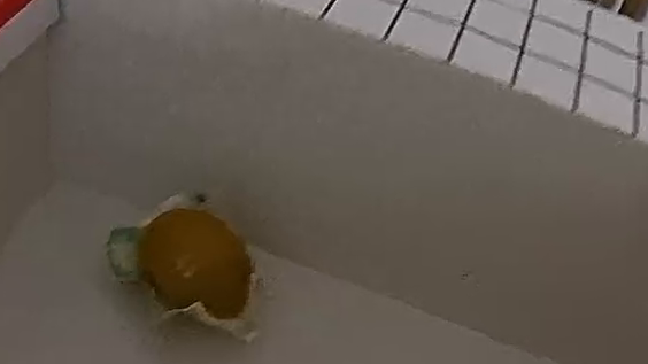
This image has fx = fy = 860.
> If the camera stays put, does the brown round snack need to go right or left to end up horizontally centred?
right
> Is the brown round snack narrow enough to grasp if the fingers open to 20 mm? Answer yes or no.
no
